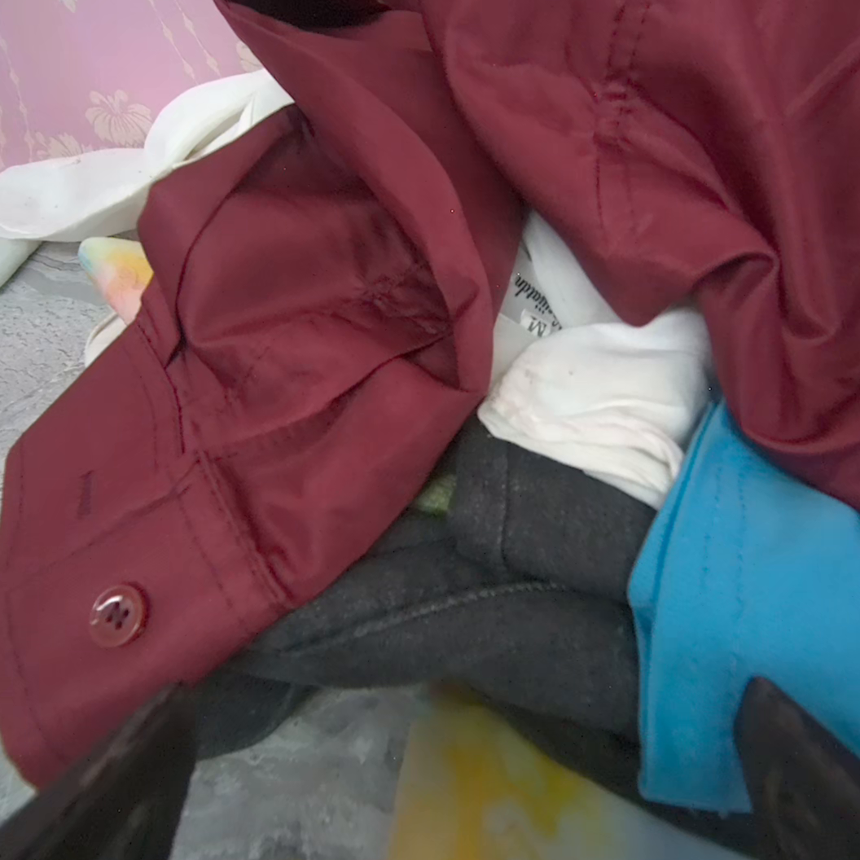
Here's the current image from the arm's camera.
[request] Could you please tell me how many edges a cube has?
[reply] A cube has twelve edges.
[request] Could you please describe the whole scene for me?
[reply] A pile of crumpled clothes and fabrics lies on a grey, marbled-looking surface, with maroon, dark grey, white and bright blue pieces among them. A pink patterned surface with pale flowers is visible at the top left. Two dark gripper fingers show at the bottom corners of the view.
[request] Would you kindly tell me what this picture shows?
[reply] It shows a close view of a jumbled heap of differently coloured clothes, seen from between the dark fingers of a gripper.
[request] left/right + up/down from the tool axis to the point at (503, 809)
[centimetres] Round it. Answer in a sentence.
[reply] The planar move that aligns the end effector with the point at (503, 809) is 1 cm right and 5 cm down.
